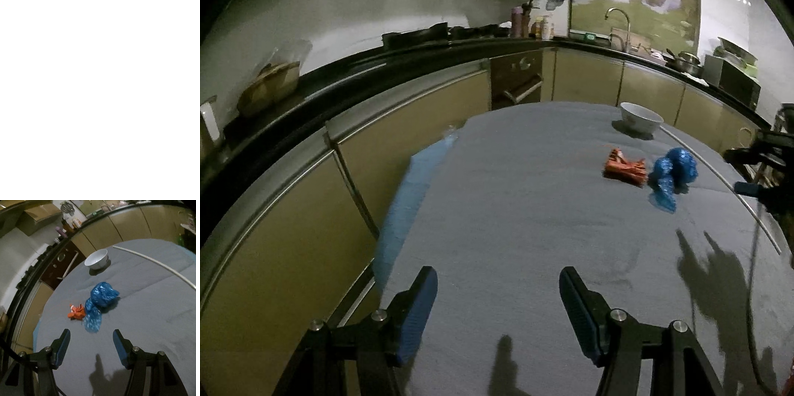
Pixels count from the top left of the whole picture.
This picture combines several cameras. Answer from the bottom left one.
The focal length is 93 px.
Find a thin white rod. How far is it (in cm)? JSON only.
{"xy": [163, 266], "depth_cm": 21.2}
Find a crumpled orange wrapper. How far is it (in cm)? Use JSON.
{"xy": [76, 313], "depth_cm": 30.5}
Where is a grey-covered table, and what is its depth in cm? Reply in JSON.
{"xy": [149, 328], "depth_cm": 17.4}
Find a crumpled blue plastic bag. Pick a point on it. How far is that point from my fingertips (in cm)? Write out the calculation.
Where the fingertips would meet: pixel (91, 331), depth: about 12.9 cm
Crumpled blue plastic bag: pixel (99, 304), depth: about 24.4 cm
Forward = object depth - fingertip depth = 24.4 - 12.9 = 11.5 cm
Right of the fingertips: about 2.1 cm
Down from the fingertips: about -4.1 cm
Straight-line distance = sqrt(forward^2 + right^2 + down^2) = sqrt(11.5^2 + 2.1^2 + (-4.1)^2) = 12.4 cm
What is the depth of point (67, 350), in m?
0.277
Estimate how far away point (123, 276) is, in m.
0.294
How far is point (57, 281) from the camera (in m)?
0.643
